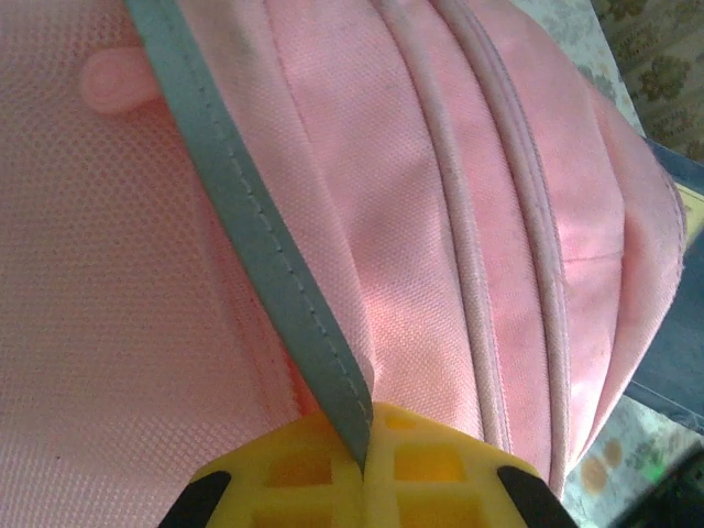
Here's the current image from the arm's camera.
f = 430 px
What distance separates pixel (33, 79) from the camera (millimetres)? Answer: In this image, the depth of pixel (33, 79) is roughly 73 millimetres.
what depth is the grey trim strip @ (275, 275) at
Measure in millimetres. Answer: The range from the camera to the grey trim strip @ (275, 275) is 70 millimetres.
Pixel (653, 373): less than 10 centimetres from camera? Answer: nope
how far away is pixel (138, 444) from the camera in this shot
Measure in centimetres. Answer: Pixel (138, 444) has a depth from the camera of 8.9 centimetres.
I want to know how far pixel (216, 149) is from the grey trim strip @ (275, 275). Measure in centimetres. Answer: In the real scene, pixel (216, 149) and the grey trim strip @ (275, 275) are separated by 2.4 centimetres, point to point.
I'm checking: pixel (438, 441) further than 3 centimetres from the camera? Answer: yep
